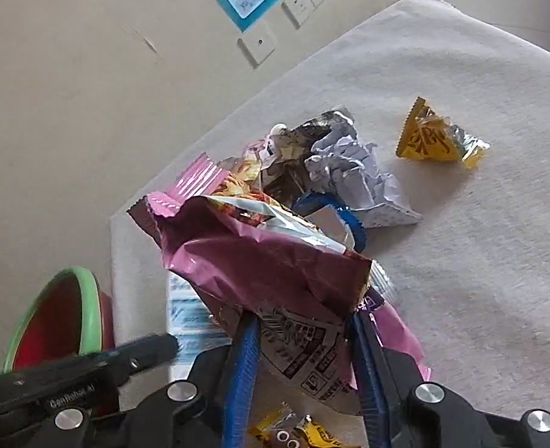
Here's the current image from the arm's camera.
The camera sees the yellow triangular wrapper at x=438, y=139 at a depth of 25.5 centimetres.
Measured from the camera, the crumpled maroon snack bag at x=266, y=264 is 11.8 centimetres away.
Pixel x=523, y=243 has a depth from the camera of 21.2 centimetres.
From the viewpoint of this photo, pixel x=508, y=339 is 18.9 centimetres away.
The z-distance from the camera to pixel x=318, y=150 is 28.0 centimetres.
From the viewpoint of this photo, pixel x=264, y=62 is 89.2 centimetres away.
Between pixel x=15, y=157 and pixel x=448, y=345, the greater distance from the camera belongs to pixel x=15, y=157.
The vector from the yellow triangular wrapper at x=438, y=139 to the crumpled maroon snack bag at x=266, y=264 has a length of 19.9 centimetres.
